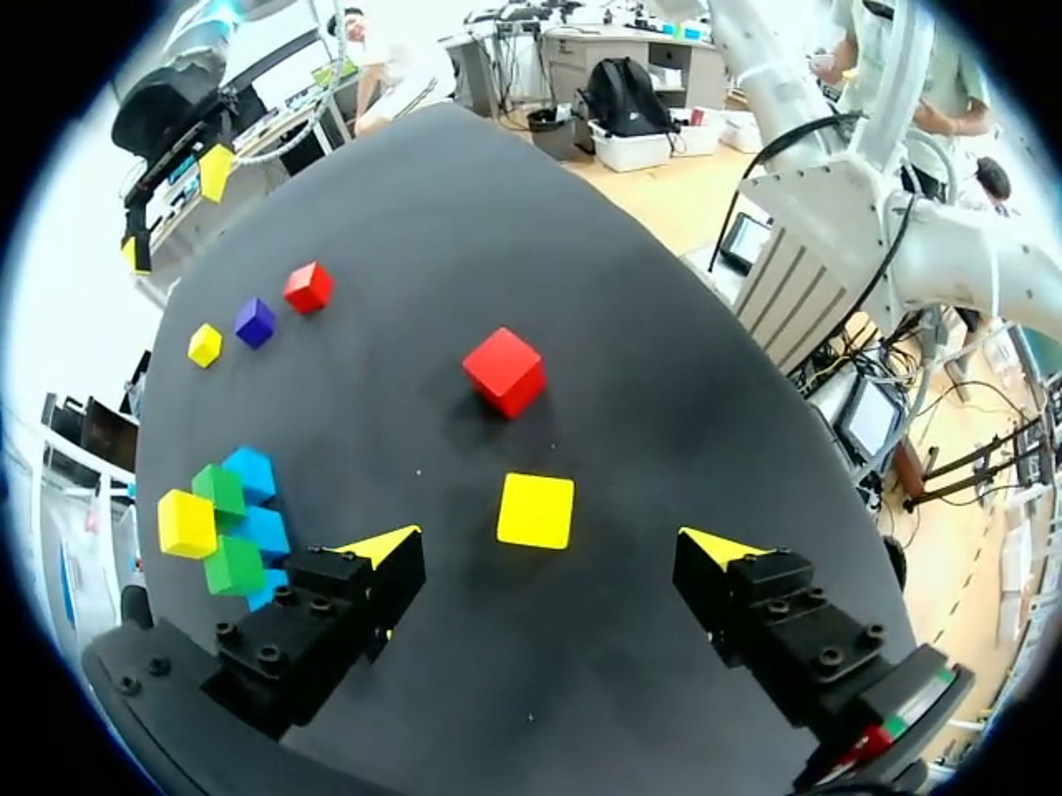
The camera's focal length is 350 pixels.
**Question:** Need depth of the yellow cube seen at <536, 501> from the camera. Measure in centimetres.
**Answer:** 14.6 cm.

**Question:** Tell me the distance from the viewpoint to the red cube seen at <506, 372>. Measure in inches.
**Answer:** 6.7 in.

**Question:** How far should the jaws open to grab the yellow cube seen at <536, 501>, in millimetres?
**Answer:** 29 mm.

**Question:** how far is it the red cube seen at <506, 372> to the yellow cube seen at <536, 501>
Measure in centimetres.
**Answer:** 6.5 cm.

